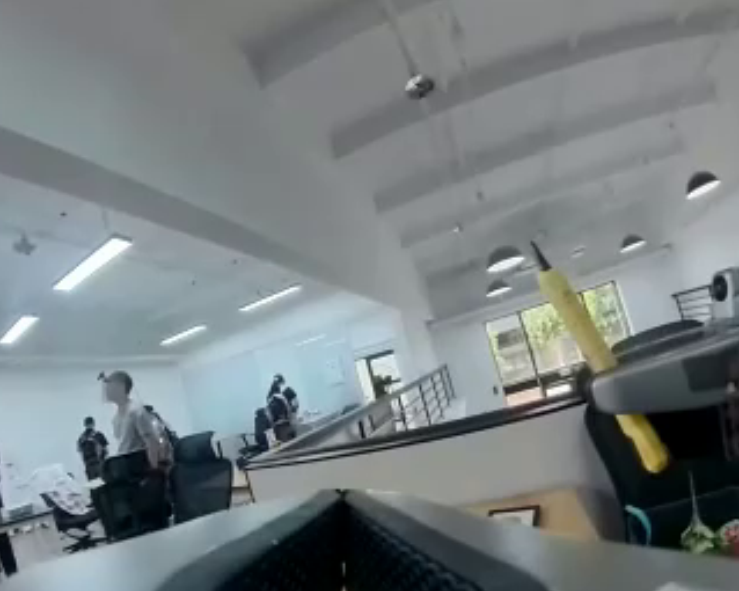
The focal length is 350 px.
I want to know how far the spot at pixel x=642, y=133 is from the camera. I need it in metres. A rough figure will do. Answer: 4.90 m
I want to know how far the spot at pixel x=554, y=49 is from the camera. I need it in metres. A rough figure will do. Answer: 3.33 m
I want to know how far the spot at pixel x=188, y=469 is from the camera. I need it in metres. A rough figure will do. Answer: 1.80 m
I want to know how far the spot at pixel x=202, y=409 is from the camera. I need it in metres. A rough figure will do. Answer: 6.68 m
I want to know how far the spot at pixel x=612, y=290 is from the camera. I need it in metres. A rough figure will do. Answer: 6.56 m
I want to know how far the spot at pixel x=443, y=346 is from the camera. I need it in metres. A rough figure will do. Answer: 6.83 m
